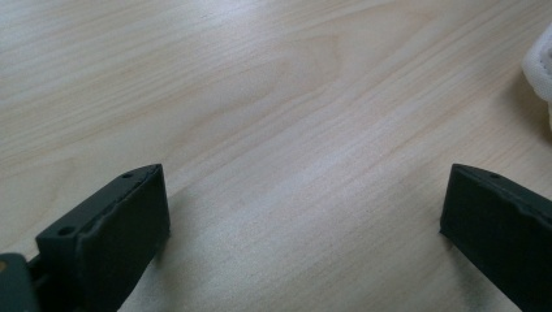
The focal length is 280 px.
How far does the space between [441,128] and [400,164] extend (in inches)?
1.03

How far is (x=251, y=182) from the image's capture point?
0.341 feet

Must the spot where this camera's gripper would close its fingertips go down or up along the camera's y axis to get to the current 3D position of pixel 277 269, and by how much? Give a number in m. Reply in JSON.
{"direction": "down", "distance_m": 0.030}

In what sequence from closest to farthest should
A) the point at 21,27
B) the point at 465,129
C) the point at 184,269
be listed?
1. the point at 184,269
2. the point at 465,129
3. the point at 21,27

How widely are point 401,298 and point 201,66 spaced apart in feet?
0.396

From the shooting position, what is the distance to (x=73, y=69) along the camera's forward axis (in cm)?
13.0

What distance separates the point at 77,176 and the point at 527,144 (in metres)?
0.175

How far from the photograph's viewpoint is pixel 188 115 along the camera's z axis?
0.118m

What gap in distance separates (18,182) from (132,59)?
0.225 feet

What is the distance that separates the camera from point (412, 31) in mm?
140

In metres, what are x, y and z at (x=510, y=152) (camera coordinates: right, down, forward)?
(0.092, -0.001, 0.109)

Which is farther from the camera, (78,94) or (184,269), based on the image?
(78,94)

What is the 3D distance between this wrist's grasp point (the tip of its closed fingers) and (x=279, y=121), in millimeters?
23

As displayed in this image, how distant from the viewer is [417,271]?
0.090 metres

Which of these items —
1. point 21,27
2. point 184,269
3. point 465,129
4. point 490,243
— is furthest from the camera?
point 21,27

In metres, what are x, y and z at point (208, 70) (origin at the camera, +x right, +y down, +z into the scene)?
(-0.030, -0.039, 0.129)

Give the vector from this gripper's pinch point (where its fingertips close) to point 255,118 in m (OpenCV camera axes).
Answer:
(-0.018, -0.022, 0.004)

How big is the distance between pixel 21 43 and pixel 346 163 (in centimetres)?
16.6

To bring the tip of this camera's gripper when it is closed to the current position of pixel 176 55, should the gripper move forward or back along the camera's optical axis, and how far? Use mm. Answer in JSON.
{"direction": "forward", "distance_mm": 21}

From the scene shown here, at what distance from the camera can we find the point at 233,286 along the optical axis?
0.088 m

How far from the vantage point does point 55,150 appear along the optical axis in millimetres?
111

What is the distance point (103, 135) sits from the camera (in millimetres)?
114

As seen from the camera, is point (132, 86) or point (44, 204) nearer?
point (44, 204)

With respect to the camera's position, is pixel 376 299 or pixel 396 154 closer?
pixel 376 299

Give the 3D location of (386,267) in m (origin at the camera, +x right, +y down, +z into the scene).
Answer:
(0.036, 0.036, 0.091)

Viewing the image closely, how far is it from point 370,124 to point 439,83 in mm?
40

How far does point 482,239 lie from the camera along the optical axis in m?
0.071
